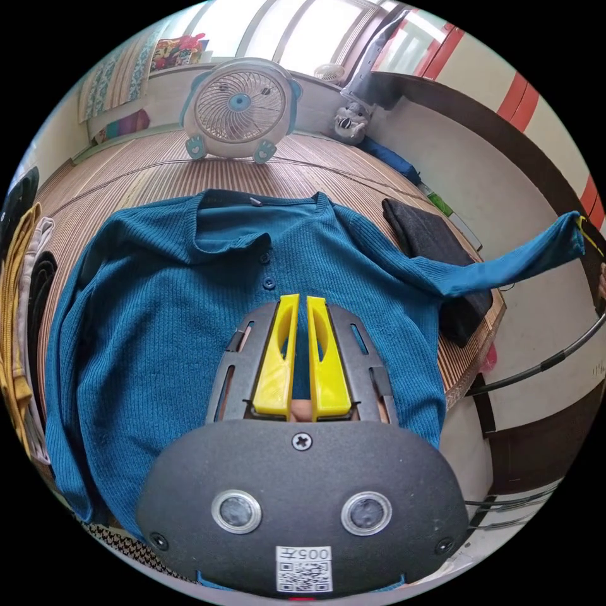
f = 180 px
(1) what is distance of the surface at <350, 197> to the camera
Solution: 17.8 inches
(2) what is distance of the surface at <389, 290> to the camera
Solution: 10.6 inches
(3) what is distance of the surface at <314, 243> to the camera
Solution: 11.0 inches
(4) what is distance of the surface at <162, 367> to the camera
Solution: 5.5 inches
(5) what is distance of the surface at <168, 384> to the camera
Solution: 5.4 inches
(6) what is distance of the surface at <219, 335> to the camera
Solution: 6.9 inches
